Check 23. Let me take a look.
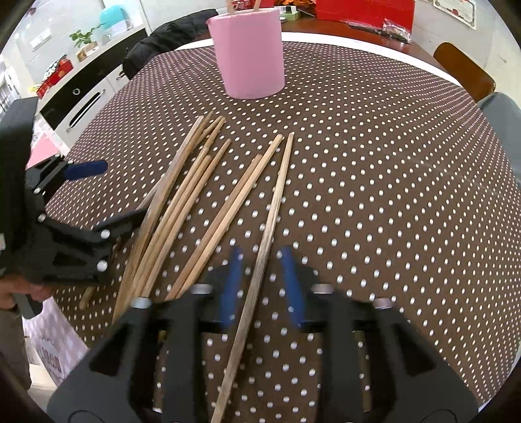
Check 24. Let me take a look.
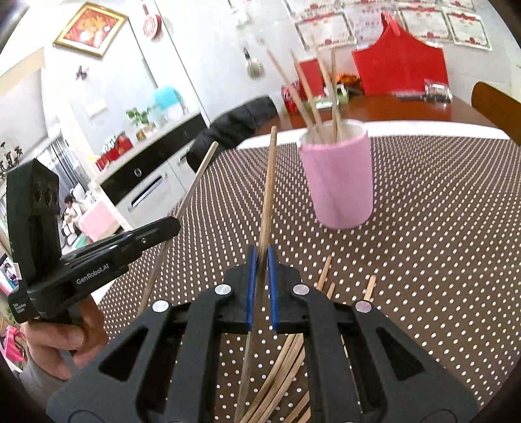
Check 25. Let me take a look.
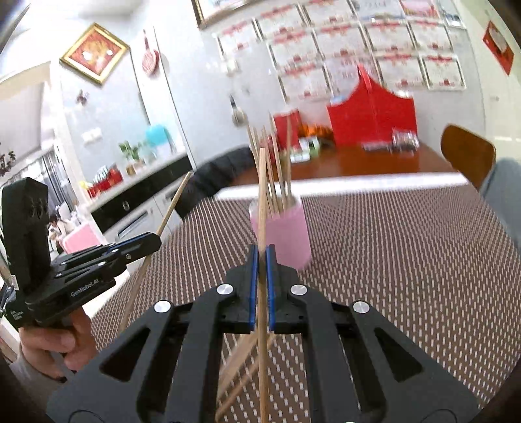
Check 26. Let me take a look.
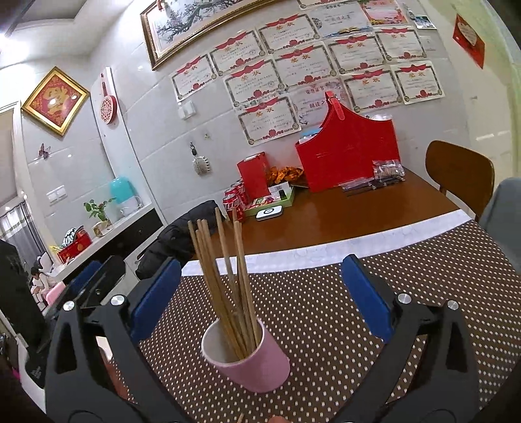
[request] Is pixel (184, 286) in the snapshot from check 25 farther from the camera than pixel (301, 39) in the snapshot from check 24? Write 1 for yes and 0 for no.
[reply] 0
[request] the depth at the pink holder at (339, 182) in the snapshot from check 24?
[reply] About 19.6 centimetres.
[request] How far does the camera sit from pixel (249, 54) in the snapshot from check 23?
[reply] About 17.0 centimetres.
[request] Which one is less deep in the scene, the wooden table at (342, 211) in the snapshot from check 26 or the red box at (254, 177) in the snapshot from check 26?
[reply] The wooden table.
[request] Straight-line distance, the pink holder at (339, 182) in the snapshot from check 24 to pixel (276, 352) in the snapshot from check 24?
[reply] About 17.7 centimetres.
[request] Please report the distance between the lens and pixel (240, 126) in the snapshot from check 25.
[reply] About 123.2 centimetres.
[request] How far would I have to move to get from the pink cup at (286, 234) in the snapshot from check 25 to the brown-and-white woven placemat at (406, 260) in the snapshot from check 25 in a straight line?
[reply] About 19.7 centimetres.
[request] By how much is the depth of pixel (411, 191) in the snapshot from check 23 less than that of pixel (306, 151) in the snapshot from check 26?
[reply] 60.9 centimetres.
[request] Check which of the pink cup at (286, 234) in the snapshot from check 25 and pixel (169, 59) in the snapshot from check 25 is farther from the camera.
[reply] Pixel (169, 59) in the snapshot from check 25.
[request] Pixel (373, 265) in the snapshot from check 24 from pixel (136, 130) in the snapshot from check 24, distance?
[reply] About 153.0 centimetres.
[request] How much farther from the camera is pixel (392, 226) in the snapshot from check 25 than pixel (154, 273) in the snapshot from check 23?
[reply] 18.7 centimetres.
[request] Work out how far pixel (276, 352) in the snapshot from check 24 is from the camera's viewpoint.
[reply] About 14.3 centimetres.
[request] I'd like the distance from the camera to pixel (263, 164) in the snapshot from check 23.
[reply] About 16.7 centimetres.
